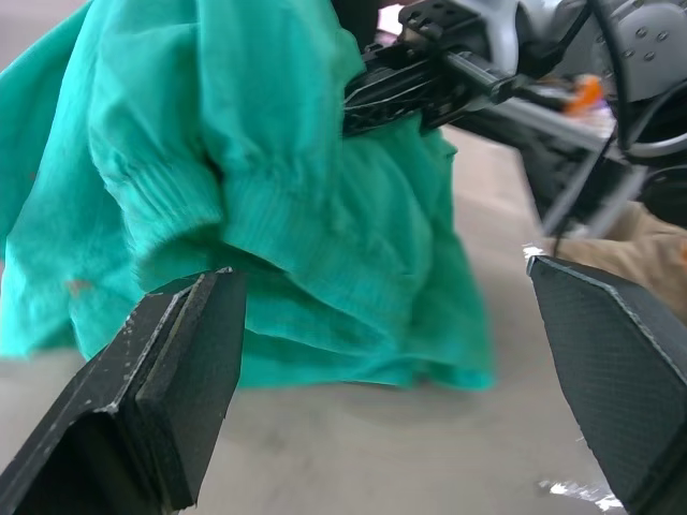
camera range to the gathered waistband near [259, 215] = 12.3 cm
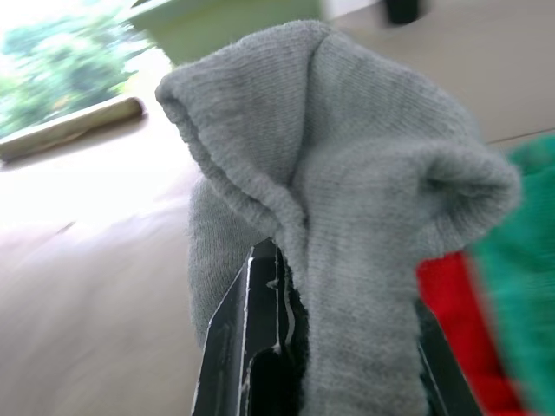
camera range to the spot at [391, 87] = 6.8 cm
